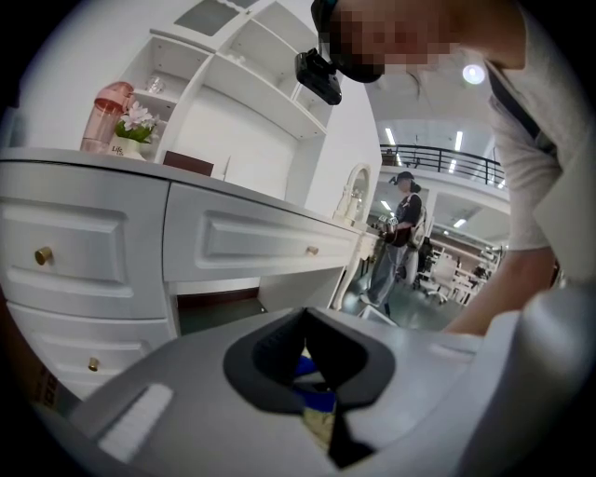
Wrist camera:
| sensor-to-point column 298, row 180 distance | 84.7 cm |
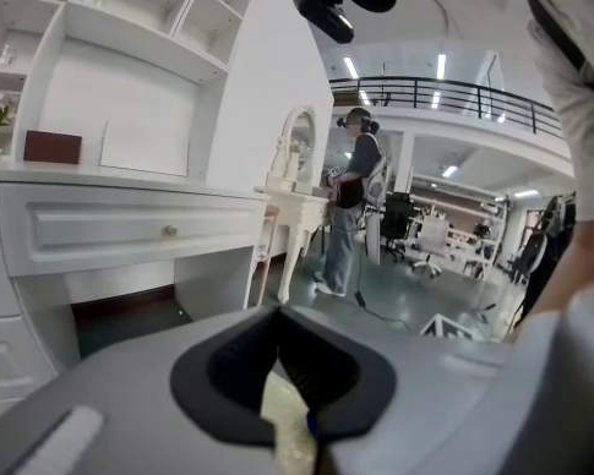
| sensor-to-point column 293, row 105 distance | 134.9 cm |
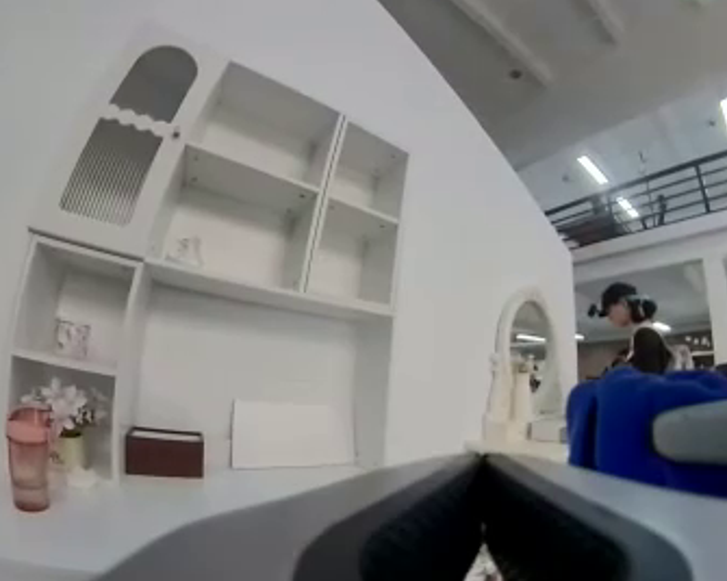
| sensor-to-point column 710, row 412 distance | 8.3 cm |
